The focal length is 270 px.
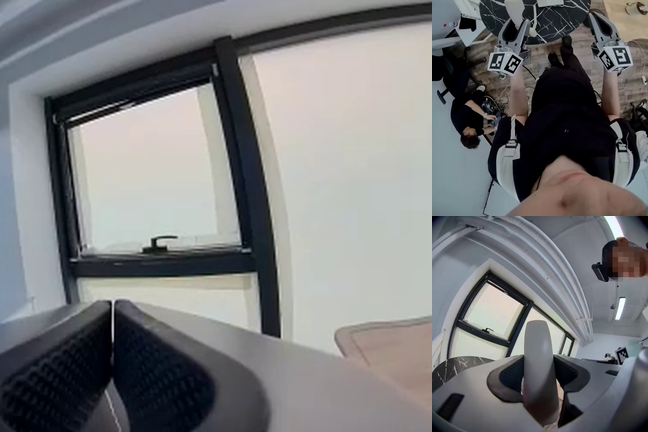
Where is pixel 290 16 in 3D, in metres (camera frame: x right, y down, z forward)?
(0.349, -0.754, 0.939)

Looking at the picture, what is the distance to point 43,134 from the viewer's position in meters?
1.098

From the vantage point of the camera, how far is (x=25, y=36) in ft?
2.711

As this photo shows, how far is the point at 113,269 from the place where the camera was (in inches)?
47.05

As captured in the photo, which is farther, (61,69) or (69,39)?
(61,69)

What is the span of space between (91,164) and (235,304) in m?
0.947

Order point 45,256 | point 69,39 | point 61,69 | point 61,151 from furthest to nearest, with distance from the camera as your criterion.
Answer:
1. point 61,151
2. point 45,256
3. point 61,69
4. point 69,39

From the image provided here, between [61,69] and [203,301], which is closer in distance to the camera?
[61,69]

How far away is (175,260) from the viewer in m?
1.158

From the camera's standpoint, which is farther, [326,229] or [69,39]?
[326,229]

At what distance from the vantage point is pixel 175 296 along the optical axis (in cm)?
121.2

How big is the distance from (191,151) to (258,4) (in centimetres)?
64.2

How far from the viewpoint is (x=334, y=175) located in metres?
1.114

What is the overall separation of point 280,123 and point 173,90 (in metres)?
0.470

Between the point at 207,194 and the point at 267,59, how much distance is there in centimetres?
64.7

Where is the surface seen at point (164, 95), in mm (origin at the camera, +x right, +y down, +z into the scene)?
(-199, -520, 1077)

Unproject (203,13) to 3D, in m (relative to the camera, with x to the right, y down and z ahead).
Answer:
(0.004, -0.689, 0.795)

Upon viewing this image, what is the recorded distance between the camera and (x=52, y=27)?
2.671 ft

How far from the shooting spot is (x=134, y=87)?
3.551 feet

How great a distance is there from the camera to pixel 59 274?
114.7 centimetres

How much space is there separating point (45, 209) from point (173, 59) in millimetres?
919

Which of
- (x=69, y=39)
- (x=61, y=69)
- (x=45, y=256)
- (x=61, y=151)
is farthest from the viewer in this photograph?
(x=61, y=151)

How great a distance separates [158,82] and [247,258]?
82.5 cm
